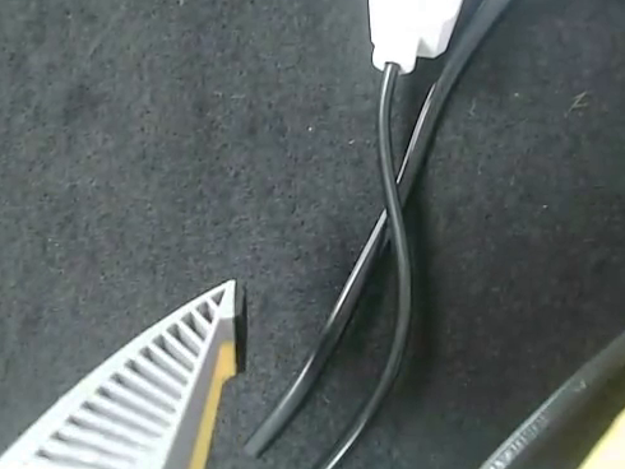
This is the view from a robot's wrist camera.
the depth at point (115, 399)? Roughly 92 mm
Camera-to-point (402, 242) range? Roughly 144 mm
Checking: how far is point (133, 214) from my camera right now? Roughly 164 mm
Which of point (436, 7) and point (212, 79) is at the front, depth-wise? Point (436, 7)
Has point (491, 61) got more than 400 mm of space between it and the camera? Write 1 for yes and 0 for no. 0
